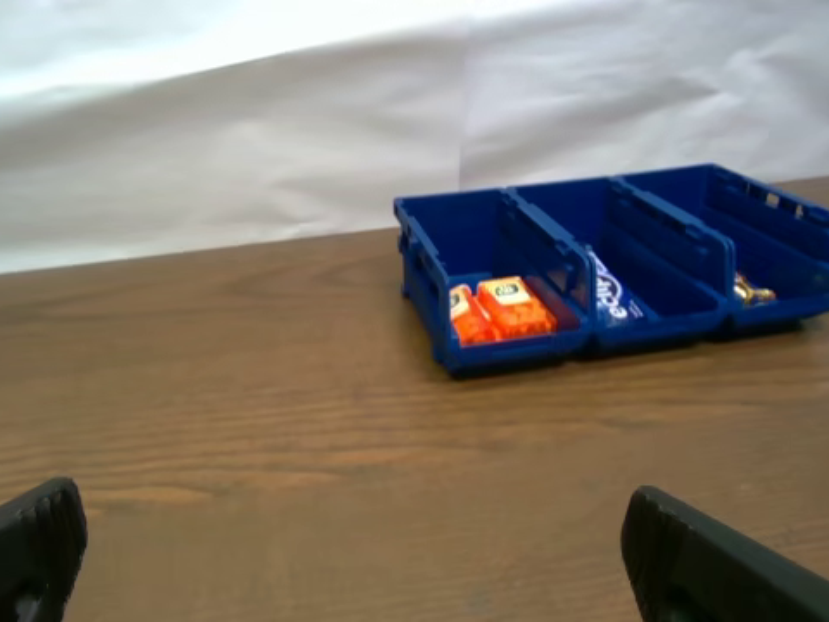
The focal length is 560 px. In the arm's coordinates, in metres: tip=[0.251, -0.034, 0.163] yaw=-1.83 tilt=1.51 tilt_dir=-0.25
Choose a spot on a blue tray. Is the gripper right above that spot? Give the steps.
Blue tray: at (677, 225)
Going straight down, the gripper lands: below the image
Offset right in the image ≈ 0.222 m
Offset up in the image ≈ 0.338 m
Image right, in the arm's axes = (cos(yaw), sin(yaw)) = (cos(-1.83), sin(-1.83)) = (-0.256, -0.967)
Image up, in the arm's axes = (-sin(yaw), cos(yaw)) = (0.967, -0.256)
Move = offset right × image right + offset up × image up = 0.222 × (-0.256, -0.967) + 0.338 × (0.967, -0.256) = (0.270, -0.301) m
Target = tip + move = (0.251, -0.034) + (0.270, -0.301) = (0.521, -0.335) m
Length of the move = √(0.270² + (-0.301)²) = 0.404 m
Lined up (within 0.02 m)? 0.404 ≥ 0.02, so no
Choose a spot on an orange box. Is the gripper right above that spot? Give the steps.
Orange box: at (520, 317)
Going straight down, the gripper lands: below the image
Offset right in the image ≈ 0.101 m
Offset up in the image ≈ 0.285 m
Image right, in the arm's axes = (cos(yaw), sin(yaw)) = (cos(-1.83), sin(-1.83)) = (-0.256, -0.967)
Image up, in the arm's axes = (-sin(yaw), cos(yaw)) = (0.967, -0.256)
Move = offset right × image right + offset up × image up = 0.101 × (-0.256, -0.967) + 0.285 × (0.967, -0.256) = (0.250, -0.171) m
Target = tip + move = (0.251, -0.034) + (0.250, -0.171) = (0.501, -0.205) m
Length of the move = √(0.250² + (-0.171)²) = 0.303 m
Lined up (within 0.02 m)? 0.303 ≥ 0.02, so no
